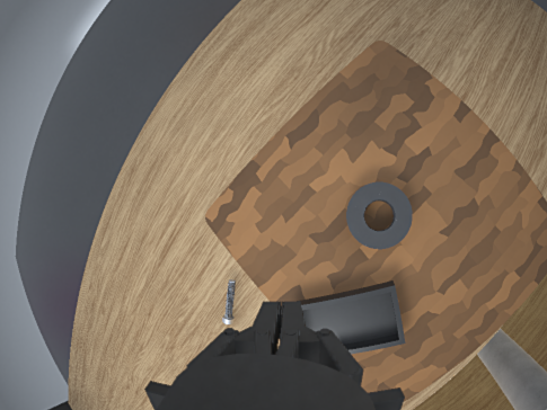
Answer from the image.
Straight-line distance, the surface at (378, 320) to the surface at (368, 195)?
Approximately 0.137 meters.

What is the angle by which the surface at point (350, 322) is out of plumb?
Approximately 90°.

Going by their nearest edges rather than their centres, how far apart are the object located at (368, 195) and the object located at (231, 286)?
Approximately 0.153 meters.

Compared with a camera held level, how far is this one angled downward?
Approximately 68°.

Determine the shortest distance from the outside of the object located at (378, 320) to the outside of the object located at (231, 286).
Approximately 0.076 meters.

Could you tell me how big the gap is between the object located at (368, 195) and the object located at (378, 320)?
Approximately 0.038 meters.

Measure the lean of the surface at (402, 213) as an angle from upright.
Approximately 90°.

